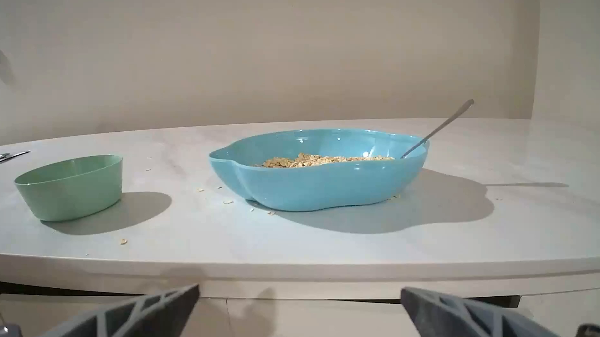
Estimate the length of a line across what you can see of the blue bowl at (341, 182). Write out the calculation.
Physical size: about 19.3 cm
Opposite edges: (219, 176), (424, 161)
Size in pixels = sqrt((424 - 219)^2 + (176 - 161)^2) = 206 px
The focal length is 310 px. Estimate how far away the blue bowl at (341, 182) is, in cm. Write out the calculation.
Distance from the camera = focal length * physical size / size in pixels = 310 * 19.3 / 206 = 29.0 cm
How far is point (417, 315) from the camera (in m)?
0.099
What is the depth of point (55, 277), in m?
0.235
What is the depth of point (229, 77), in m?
1.093
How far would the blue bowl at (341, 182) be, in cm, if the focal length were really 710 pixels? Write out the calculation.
Distance from the camera = focal length * physical size / size in pixels = 710 * 19.3 / 206 = 66.5 cm
